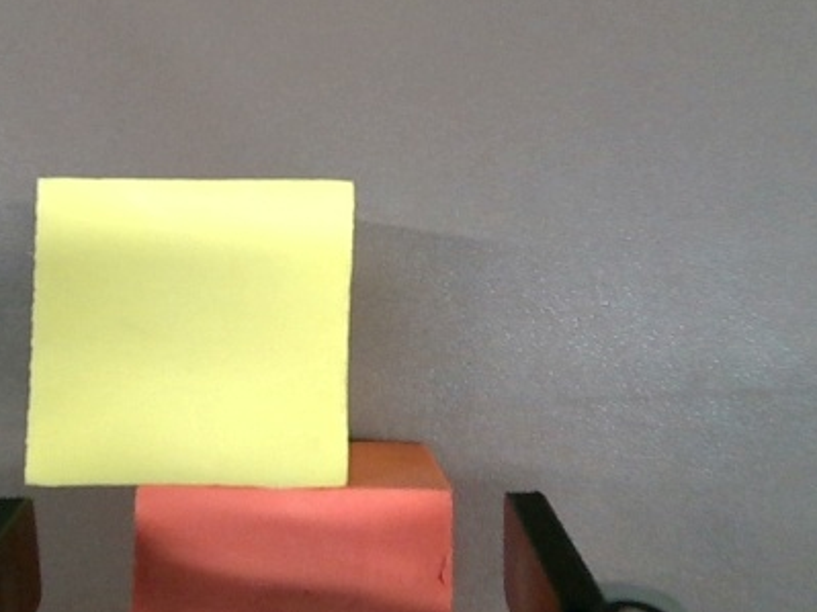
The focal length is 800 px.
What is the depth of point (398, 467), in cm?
17.3
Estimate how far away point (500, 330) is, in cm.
21.3
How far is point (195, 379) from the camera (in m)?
0.152
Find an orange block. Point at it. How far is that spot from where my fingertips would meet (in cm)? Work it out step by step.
Where the fingertips would meet: at (271, 508), depth ~ 16.4 cm
Orange block: at (275, 596), depth ~ 14.8 cm
Ahead = object depth - fingertip depth = 14.8 - 16.4 = -1.6 cm
Right of the fingertips ~ 0.2 cm
Down from the fingertips ~ 1.1 cm
Straight-line distance = sqrt(ahead**2 + right**2 + down**2) = sqrt((-1.6)**2 + 0.2**2 + 1.1**2) = 2.0 cm
